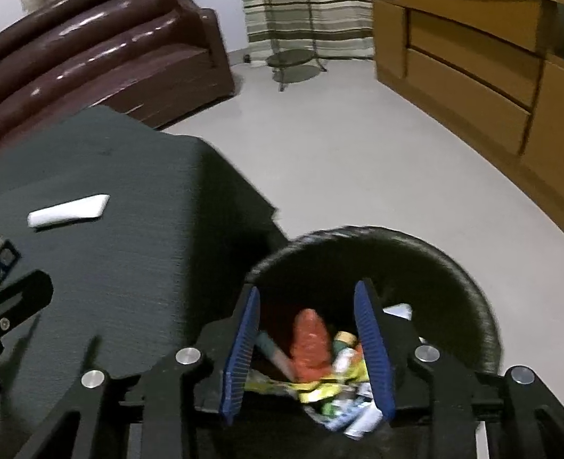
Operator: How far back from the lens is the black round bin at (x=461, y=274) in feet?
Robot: 0.8 feet
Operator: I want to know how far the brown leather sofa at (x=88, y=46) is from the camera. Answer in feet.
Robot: 5.0 feet
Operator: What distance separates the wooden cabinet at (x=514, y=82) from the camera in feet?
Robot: 2.4 feet
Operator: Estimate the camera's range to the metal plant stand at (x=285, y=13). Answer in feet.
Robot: 5.4 feet
